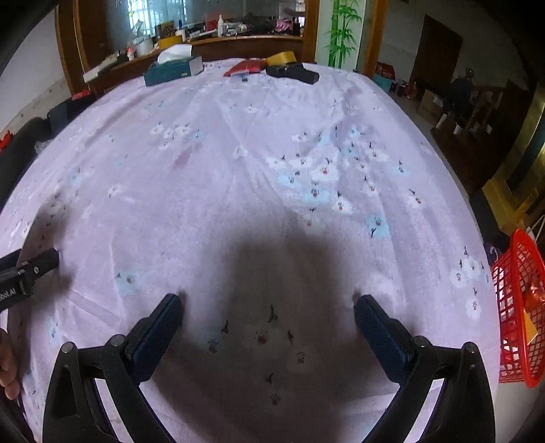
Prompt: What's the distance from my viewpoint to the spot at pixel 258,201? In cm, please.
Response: about 15.6 cm

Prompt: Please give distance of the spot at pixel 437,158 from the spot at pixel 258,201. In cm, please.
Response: about 26.3 cm

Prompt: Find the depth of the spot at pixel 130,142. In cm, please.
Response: about 21.9 cm

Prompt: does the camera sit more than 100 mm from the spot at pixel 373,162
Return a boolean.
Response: true

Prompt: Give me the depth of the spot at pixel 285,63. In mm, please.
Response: about 378 mm

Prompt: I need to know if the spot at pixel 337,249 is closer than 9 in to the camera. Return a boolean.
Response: true

